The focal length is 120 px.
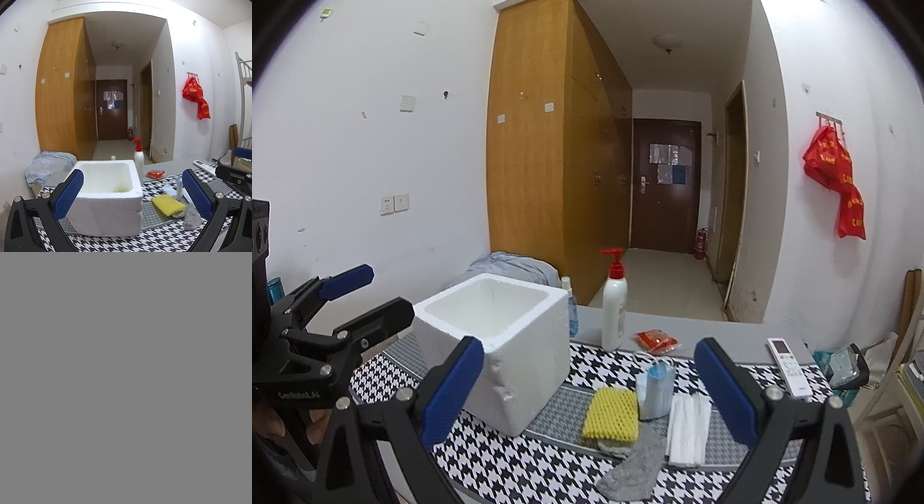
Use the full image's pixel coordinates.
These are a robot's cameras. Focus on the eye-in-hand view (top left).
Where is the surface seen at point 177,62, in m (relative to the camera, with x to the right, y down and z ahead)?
(0.681, -0.877, 1.341)

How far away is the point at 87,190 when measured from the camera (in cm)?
34.1

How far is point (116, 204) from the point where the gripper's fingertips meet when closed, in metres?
0.125

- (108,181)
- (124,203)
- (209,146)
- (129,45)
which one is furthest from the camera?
(129,45)

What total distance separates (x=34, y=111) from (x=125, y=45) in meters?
2.303

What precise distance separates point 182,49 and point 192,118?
1024 mm

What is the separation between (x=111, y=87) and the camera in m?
3.812

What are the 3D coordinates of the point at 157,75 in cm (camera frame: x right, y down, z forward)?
(53.7, -88.4, 190.1)

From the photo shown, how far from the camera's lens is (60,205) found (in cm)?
6.1

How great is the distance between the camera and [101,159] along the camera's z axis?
250.7 centimetres

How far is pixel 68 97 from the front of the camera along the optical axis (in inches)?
51.91

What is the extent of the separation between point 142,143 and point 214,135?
1819 mm

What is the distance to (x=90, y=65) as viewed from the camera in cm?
234.5

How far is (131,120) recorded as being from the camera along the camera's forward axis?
13.318 ft

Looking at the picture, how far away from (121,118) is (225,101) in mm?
3112

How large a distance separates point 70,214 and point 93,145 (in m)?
2.772

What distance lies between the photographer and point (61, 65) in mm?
1235

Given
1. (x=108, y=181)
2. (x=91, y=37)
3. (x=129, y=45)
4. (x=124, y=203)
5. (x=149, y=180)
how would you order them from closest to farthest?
(x=124, y=203)
(x=108, y=181)
(x=149, y=180)
(x=91, y=37)
(x=129, y=45)

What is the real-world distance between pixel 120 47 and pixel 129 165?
2.897m

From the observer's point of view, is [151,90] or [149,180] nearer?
[149,180]

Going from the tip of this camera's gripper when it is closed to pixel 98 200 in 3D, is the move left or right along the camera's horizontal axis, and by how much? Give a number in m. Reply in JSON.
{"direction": "left", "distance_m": 0.060}

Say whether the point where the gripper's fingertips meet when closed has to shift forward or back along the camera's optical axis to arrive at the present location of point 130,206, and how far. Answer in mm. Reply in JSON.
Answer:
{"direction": "forward", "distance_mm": 66}

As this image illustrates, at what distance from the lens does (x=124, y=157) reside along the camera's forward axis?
8.450 feet

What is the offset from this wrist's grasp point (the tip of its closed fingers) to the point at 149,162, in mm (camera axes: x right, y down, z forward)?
(444, 679, 2122)

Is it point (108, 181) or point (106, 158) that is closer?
point (108, 181)

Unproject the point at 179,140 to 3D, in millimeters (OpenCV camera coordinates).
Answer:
(718, 183, 1489)

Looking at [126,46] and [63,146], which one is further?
[126,46]
